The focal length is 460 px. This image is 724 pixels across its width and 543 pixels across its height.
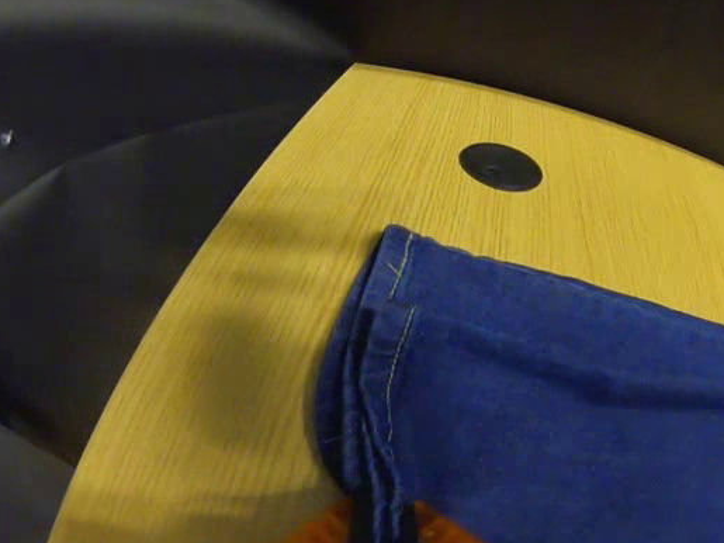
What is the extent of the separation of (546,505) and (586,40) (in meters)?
0.343

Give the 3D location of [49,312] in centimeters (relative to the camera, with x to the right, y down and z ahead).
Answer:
(-22.6, 2.7, 26.7)

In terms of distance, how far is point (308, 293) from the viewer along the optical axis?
0.199 metres

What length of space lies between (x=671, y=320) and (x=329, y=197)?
0.197 metres

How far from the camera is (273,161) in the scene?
0.879ft

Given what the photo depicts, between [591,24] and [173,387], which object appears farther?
[591,24]

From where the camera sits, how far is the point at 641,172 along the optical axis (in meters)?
0.291

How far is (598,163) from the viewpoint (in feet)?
0.954

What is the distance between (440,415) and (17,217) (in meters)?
0.370

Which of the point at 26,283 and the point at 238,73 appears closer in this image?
the point at 26,283

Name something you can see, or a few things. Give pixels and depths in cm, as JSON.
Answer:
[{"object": "jeans", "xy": [617, 462], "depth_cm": 13.9}, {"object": "cuffs", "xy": [371, 363], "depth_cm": 16.9}]

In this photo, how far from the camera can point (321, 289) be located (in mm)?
201

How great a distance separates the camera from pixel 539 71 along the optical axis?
1.041 feet

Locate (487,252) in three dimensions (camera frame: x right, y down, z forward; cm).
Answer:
(6.3, -1.2, 22.3)

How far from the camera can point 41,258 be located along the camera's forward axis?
0.287 metres

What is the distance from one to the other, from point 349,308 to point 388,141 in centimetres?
15.3

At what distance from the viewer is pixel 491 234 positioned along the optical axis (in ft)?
0.761

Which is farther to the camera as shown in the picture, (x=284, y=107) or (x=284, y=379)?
(x=284, y=107)
